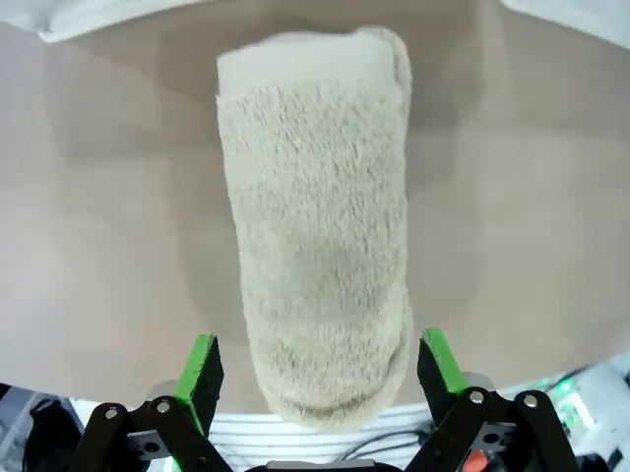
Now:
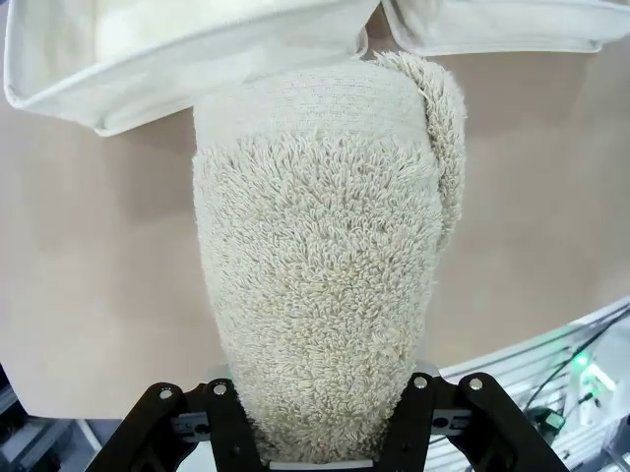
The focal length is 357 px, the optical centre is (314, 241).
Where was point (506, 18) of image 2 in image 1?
out of view
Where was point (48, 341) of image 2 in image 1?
out of view
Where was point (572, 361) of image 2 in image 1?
[557, 386]
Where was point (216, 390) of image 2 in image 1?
on the gripper
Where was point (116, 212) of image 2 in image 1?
[53, 149]
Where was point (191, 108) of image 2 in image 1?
[174, 12]
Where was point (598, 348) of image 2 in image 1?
[583, 380]
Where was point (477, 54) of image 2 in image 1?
[578, 35]
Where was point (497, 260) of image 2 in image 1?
[536, 293]
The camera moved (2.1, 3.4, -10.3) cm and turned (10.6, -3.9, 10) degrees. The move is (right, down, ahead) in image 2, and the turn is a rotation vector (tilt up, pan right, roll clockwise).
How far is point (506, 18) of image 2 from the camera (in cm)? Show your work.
Same point in image 1: out of view, so can't triangulate
Depth by eye ≈ 21.3 cm
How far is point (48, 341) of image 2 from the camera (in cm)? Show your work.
Same point in image 1: out of view, so can't triangulate
Depth by eye ≈ 34.6 cm
